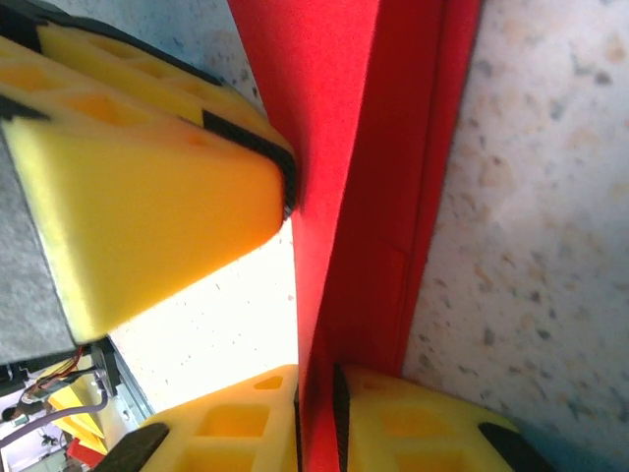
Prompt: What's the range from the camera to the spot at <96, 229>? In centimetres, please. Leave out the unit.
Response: 5.3

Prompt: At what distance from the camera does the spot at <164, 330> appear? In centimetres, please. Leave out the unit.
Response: 21.5

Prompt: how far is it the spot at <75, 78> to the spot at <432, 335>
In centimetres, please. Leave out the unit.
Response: 7.8

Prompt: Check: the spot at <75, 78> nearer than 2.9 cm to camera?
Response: No.

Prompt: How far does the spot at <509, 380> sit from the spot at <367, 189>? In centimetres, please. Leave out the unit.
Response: 4.0

